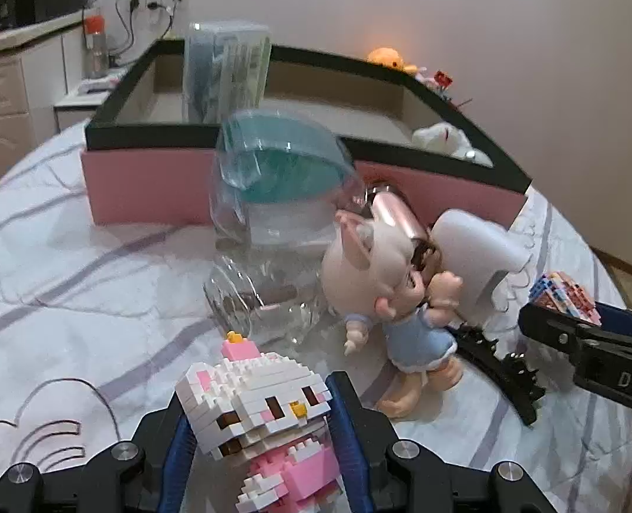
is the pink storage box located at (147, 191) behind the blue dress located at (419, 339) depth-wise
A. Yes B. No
A.

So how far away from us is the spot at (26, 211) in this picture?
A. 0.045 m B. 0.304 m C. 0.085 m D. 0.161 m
D.

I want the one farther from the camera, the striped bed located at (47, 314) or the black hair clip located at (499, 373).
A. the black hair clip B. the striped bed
A.

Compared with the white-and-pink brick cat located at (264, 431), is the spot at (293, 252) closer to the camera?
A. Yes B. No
B.

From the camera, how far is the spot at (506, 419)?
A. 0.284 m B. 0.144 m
B.

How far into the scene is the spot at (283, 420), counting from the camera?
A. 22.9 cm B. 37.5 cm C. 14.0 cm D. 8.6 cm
D.

